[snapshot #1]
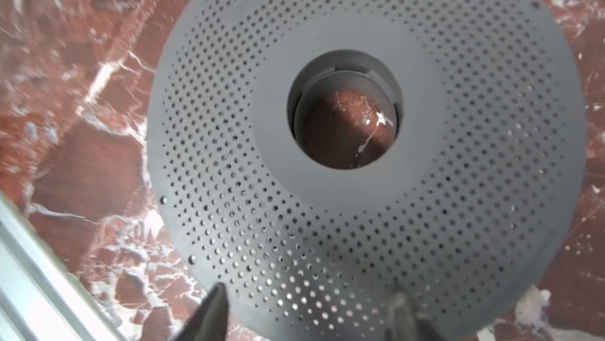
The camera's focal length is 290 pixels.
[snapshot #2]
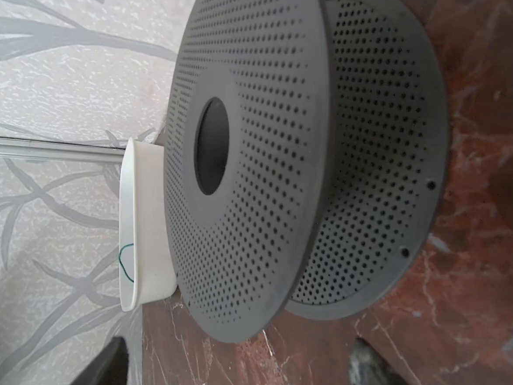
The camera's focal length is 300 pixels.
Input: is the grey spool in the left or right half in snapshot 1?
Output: right
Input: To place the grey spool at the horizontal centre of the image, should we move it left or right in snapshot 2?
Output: left
